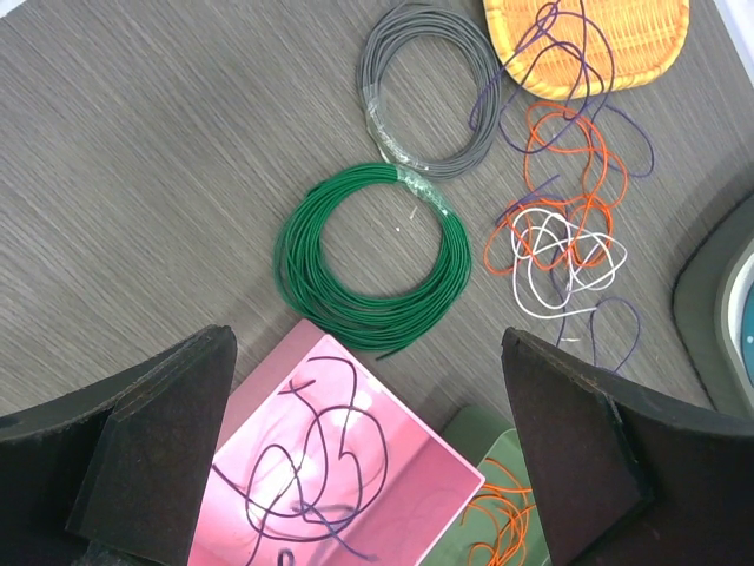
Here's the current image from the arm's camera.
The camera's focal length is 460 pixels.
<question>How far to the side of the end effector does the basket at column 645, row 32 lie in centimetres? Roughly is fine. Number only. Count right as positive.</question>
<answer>23</answer>
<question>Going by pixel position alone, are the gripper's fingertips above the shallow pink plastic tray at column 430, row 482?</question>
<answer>yes</answer>
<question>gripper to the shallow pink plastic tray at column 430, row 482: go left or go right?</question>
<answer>right</answer>
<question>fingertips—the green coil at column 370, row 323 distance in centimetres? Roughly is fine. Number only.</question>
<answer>18</answer>
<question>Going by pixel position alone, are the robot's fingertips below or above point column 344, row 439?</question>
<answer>above</answer>
